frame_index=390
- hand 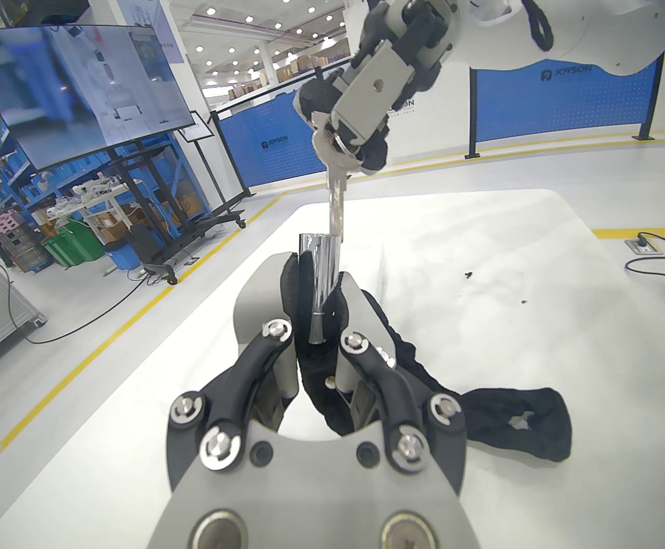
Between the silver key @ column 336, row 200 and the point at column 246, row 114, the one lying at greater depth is the point at column 246, row 114.
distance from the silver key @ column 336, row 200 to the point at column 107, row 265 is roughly 386 centimetres
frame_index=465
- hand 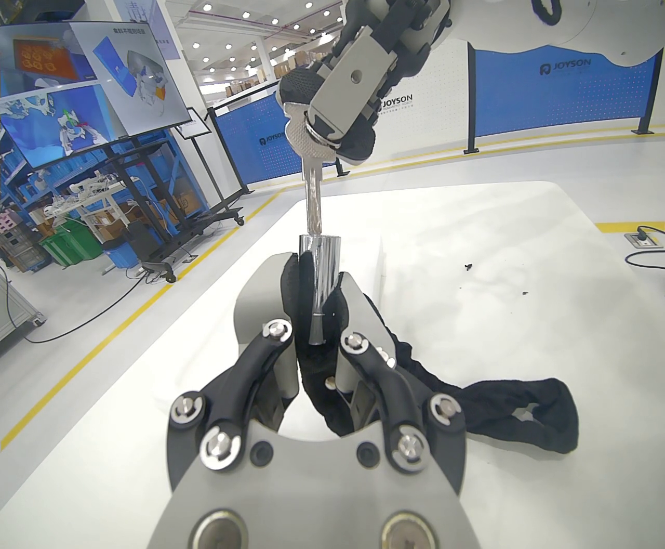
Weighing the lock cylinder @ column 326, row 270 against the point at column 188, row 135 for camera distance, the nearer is the lock cylinder @ column 326, row 270.
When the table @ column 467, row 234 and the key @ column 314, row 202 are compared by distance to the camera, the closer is the key.
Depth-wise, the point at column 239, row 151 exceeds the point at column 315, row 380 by 334 centimetres.
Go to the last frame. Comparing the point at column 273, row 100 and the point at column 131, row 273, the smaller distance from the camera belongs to the point at column 131, row 273.
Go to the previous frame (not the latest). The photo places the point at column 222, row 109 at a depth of 319 centimetres.
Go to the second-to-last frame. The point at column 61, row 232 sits 316 centimetres from the camera.
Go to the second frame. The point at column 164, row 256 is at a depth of 216 centimetres.
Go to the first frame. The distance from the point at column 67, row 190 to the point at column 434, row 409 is 418 centimetres.
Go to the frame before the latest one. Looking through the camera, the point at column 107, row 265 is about 296 centimetres away.
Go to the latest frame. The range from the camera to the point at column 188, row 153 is 295 centimetres.
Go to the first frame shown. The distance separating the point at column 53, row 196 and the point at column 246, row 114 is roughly 285 centimetres.
